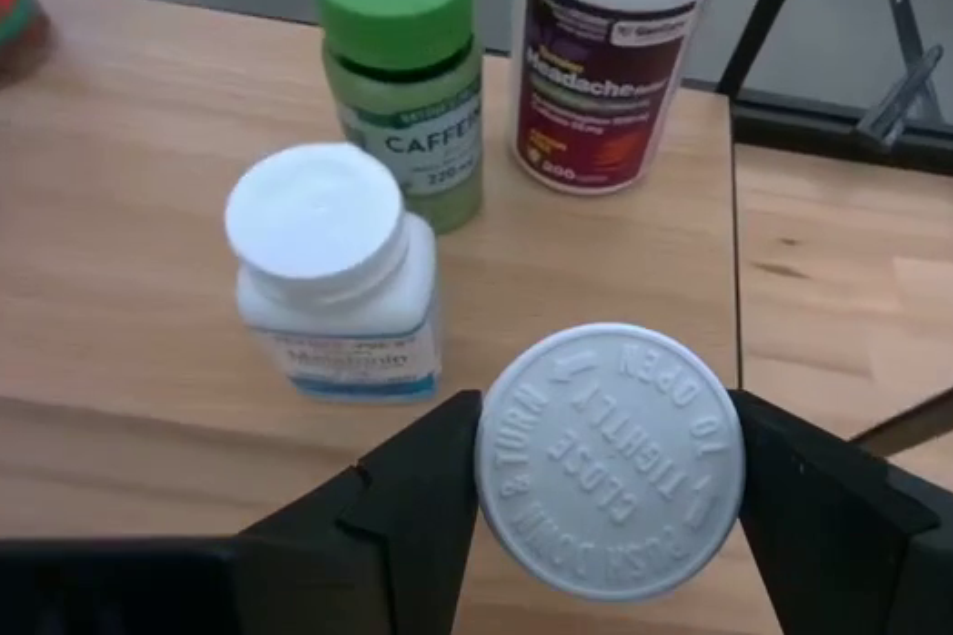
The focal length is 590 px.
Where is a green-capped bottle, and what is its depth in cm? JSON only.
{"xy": [402, 51], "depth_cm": 16.0}
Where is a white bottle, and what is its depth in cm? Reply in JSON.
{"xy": [330, 242], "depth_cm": 13.0}
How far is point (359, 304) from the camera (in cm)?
14.2
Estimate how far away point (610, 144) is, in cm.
22.1
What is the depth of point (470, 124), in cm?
19.5
